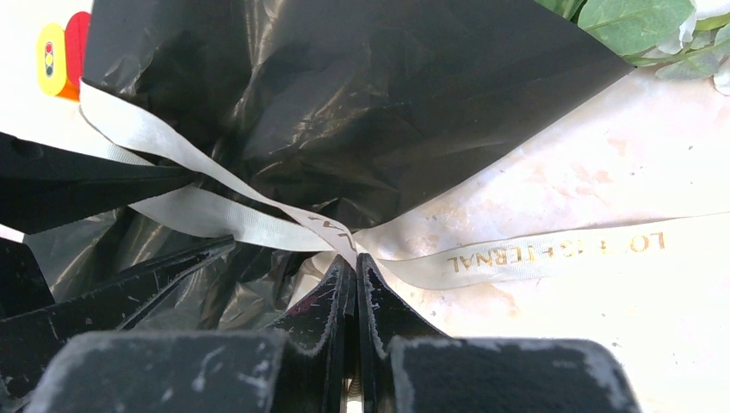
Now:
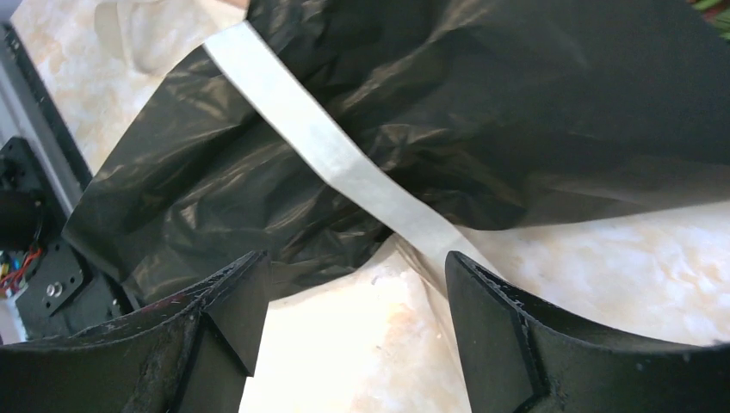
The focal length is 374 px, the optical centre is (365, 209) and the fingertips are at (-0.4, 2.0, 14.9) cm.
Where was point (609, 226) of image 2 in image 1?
[499, 172]
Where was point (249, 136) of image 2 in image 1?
[133, 226]
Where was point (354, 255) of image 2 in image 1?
[273, 297]
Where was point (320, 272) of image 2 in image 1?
[256, 325]
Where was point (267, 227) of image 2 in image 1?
[176, 304]
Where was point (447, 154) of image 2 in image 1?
[292, 171]
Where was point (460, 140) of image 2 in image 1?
[294, 154]
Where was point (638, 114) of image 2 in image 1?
[434, 66]
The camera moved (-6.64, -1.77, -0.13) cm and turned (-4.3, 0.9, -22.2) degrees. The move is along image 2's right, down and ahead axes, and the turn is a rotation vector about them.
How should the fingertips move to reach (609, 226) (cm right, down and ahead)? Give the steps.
In image 1: (499, 172)
Lens distortion: small
Corrected for the turn = (499, 172) rotated by (4.3, -0.9, 22.2) degrees = (503, 197)
Parallax in x = 503 − 609 = -106 px
Pixels from centre = 503 − 365 = 138 px
Depth = (focal length × move right − pixels from centre × move ahead) ÷ parallax = (374 × (-6.64) − 138 × (-0.13)) ÷ (-106) = (-2483.36 − (-17.94)) ÷ (-106) = -2465.42 ÷ (-106) = 23.3 cm
Right of the camera ≈ 15.5 cm
Down from the camera ≈ 1.1 cm
Offset = (right, down, depth) − fingertips = (15.5, 1.1, 23.3) − (-0.4, 2.0, 14.9) = (15.9, -0.9, 8.4) cm
Is that point where the fingertips would close? no
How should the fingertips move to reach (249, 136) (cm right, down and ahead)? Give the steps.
In image 1: (133, 226)
Lens distortion: small
Corrected for the turn = (133, 226) rotated by (4.3, -0.9, 22.2) degrees = (139, 107)
Parallax in x = 139 − 249 = -110 px
Pixels from centre = 139 − 365 = -226 px
Depth = (focal length × move right − pixels from centre × move ahead) ÷ parallax = (374 × (-6.64) − (-226) × (-0.13)) ÷ (-110) = (-2483.36 − 29.38) ÷ (-110) = -2512.74 ÷ (-110) = 22.8 cm
Right of the camera = (x − centre x) × depth ÷ focal length = (249 − 365) × 22.8 ÷ 374 = -7.1 cm
Down from the camera = (y − centre y) × depth ÷ focal length = (136 − 209) × 22.8 ÷ 374 = -4.5 cm
Offset = (right, down, depth) − fingertips = (-7.1, -4.5, 22.8) − (-0.4, 2.0, 14.9) = (-6.7, -6.5, 7.9) cm
Is that point where the fingertips would close? no
